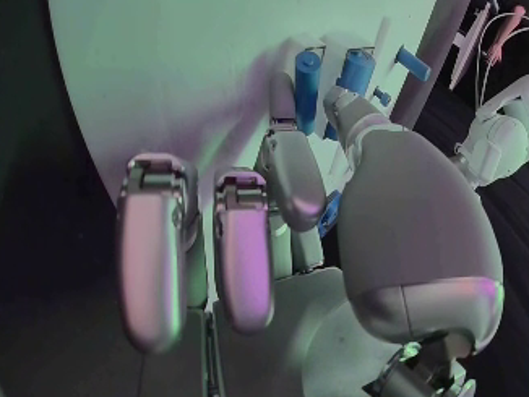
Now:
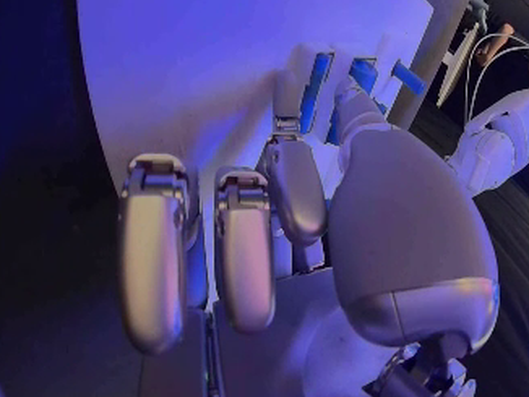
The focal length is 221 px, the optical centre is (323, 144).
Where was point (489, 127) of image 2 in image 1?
[501, 112]
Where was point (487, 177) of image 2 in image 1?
[499, 165]
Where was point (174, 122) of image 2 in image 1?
[165, 131]
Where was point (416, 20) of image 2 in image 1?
[420, 3]
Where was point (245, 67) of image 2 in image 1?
[234, 69]
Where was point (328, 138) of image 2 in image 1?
[326, 134]
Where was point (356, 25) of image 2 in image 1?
[353, 14]
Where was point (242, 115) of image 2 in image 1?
[235, 117]
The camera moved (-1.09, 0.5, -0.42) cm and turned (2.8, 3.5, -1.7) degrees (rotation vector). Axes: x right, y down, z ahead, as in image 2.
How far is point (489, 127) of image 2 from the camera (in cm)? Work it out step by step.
In image 1: (501, 112)
Lens distortion: too large to triangulate
Estimated depth ≈ 34.2 cm
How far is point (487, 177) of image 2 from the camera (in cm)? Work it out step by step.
In image 1: (499, 165)
Lens distortion: too large to triangulate
Estimated depth ≈ 31.5 cm
